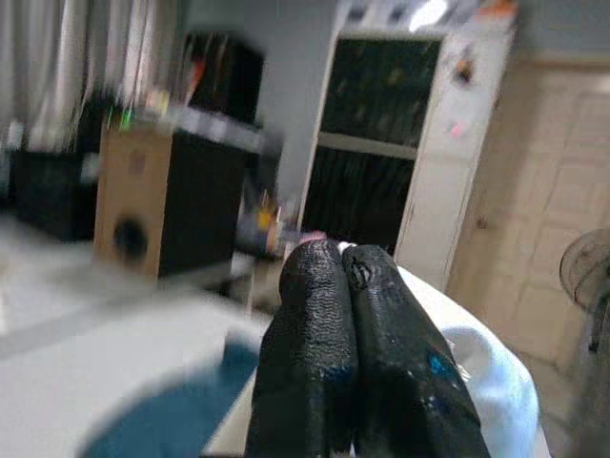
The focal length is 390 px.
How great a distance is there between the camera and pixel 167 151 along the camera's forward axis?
0.80 m

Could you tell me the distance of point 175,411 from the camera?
440mm

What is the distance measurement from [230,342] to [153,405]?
13.6 cm

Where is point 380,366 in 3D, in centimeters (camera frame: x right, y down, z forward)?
(1.2, 2.1, 5.8)

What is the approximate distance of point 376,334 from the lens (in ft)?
0.20

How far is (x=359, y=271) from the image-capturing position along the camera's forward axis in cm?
7.6

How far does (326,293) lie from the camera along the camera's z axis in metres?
0.07

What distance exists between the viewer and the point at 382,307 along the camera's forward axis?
6.6cm

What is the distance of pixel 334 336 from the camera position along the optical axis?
0.06m

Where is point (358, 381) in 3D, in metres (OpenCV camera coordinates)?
(0.008, 0.023, 0.060)

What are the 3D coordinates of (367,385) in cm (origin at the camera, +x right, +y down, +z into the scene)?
(1.0, 2.4, 5.9)

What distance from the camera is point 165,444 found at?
39.9cm

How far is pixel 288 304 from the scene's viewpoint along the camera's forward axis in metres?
0.07
